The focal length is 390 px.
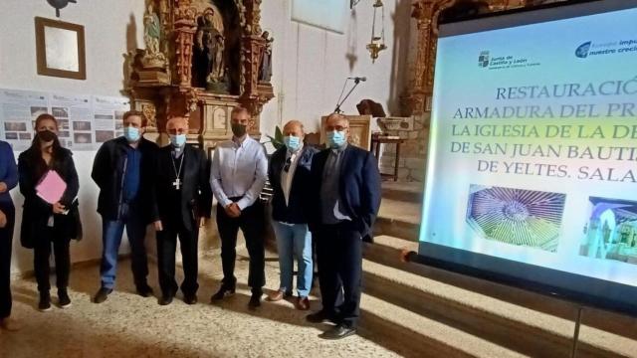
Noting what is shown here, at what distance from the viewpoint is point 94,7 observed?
10.6 ft

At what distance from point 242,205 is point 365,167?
0.87 meters

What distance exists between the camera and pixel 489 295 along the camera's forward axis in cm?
259

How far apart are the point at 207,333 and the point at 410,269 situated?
1.53 meters

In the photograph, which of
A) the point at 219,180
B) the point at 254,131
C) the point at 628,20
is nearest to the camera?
the point at 628,20

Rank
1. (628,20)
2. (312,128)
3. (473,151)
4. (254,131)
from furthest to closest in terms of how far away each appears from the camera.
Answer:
(312,128), (254,131), (473,151), (628,20)

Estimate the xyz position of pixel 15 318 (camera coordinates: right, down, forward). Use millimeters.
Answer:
(-1917, 885, 2467)

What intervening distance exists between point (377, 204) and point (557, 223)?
42.9 inches

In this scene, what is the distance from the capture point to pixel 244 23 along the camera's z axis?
4105 mm

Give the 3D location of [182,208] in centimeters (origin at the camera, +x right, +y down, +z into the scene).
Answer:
(-92, 20, 264)

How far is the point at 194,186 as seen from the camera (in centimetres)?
270

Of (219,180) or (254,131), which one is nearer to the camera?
(219,180)

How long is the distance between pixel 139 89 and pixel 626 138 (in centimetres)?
351

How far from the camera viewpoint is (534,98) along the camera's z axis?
1.34 m

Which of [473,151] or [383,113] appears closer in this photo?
[473,151]

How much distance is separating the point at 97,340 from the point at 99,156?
1.20 m

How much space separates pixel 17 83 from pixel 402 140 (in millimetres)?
4095

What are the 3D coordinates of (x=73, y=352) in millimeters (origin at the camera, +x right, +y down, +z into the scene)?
(-1356, 960, 2154)

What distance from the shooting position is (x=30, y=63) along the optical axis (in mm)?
2953

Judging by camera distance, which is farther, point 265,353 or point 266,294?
point 266,294

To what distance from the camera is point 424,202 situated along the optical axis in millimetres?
1668

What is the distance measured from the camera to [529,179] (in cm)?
138

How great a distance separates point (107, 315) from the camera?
258 cm
